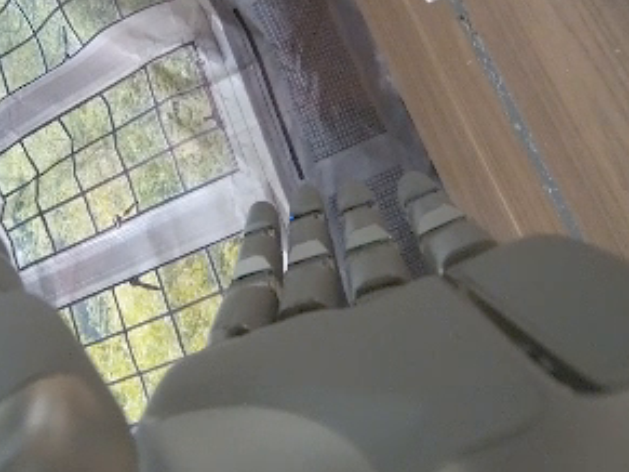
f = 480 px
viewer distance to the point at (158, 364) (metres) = 0.591
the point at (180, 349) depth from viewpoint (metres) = 0.588
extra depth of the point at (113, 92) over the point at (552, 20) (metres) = 0.300
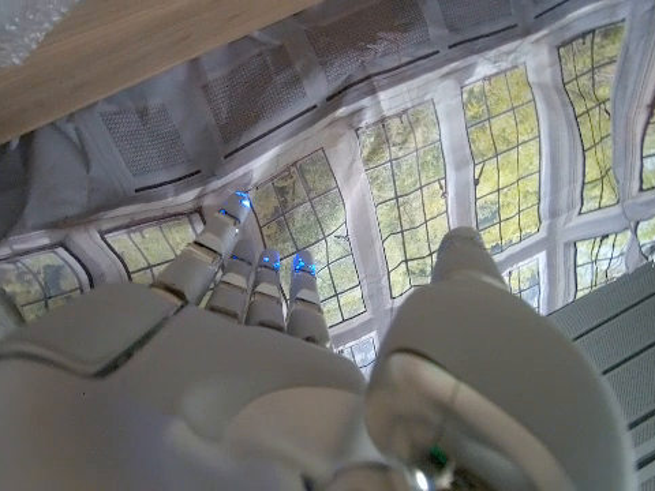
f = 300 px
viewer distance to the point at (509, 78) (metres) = 0.643
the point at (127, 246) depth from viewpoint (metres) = 0.513
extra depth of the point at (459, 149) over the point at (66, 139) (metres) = 0.143
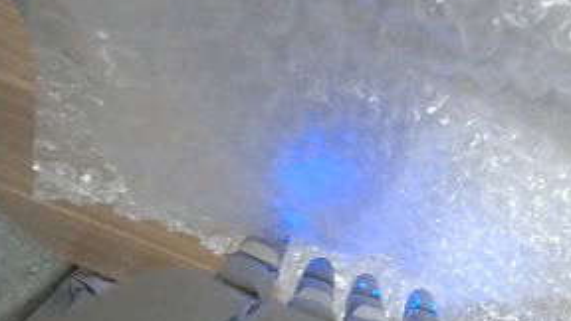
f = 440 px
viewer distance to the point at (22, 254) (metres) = 0.600
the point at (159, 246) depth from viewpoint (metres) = 0.429
